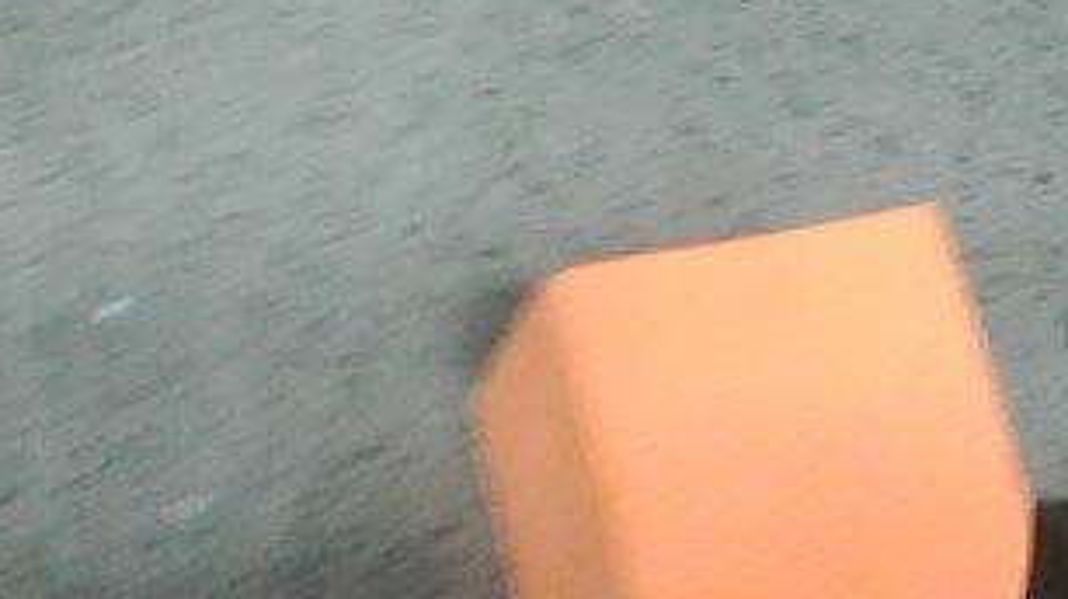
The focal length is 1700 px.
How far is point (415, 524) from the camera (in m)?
0.278
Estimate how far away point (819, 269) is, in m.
0.240
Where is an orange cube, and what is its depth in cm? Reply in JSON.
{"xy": [760, 471], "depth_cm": 22.6}
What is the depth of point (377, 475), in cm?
28.0
